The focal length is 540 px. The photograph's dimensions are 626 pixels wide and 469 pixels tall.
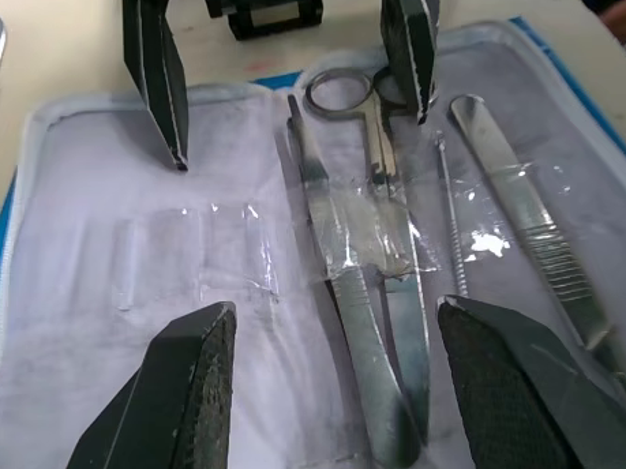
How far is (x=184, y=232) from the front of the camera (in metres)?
0.14

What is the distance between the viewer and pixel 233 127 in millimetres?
174

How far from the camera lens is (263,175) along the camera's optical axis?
0.16 metres

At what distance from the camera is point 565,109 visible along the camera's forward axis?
0.527 ft

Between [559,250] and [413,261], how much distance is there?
0.03 meters

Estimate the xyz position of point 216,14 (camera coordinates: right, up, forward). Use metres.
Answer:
(-0.037, 0.084, 0.207)

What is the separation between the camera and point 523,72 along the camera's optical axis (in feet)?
0.57

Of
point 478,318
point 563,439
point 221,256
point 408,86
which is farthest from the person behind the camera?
point 408,86

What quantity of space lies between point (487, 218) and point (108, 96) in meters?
0.13

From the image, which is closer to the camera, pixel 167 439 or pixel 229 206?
pixel 167 439

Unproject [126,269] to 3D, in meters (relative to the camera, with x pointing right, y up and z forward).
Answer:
(-0.046, -0.009, 0.131)

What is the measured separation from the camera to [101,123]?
174mm

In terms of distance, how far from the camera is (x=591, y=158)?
5.76 inches

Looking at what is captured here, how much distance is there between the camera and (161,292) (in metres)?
0.13

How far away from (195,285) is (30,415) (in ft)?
0.15

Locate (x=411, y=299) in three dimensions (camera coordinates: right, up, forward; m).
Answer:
(0.023, -0.015, 0.126)

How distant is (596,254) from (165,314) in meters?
0.10

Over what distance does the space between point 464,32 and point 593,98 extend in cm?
4.9

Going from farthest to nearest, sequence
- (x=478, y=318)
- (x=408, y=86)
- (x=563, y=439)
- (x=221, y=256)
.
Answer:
(x=408, y=86) → (x=221, y=256) → (x=478, y=318) → (x=563, y=439)

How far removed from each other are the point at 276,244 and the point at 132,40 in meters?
0.09

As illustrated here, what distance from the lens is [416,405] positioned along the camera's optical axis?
0.11m

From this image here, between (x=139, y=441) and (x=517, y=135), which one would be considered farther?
(x=517, y=135)
